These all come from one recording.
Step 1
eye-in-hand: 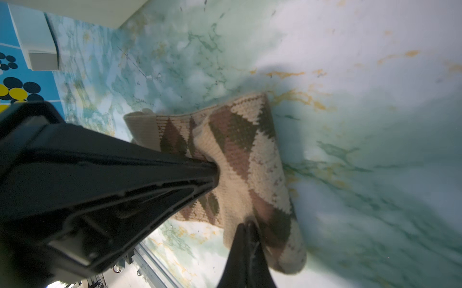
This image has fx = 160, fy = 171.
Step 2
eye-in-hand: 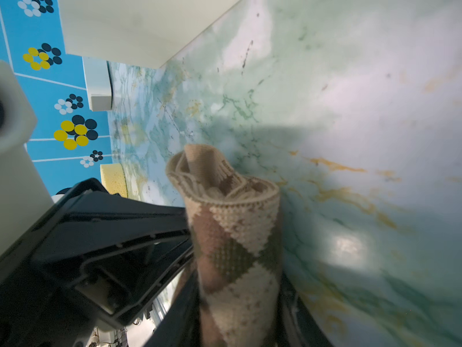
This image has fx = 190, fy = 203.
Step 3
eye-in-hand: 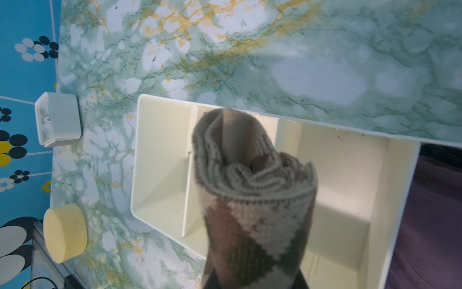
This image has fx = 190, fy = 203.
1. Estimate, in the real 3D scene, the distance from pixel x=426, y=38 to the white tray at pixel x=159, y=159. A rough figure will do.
About 26 cm
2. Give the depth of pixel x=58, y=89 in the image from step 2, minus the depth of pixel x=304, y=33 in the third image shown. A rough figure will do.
35 cm
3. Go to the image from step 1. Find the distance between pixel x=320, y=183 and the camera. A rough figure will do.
About 8 cm
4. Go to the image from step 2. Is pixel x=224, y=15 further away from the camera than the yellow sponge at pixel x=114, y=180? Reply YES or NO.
NO
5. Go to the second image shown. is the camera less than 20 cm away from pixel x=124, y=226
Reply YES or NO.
YES
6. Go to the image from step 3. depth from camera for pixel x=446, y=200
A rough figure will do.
About 8 cm
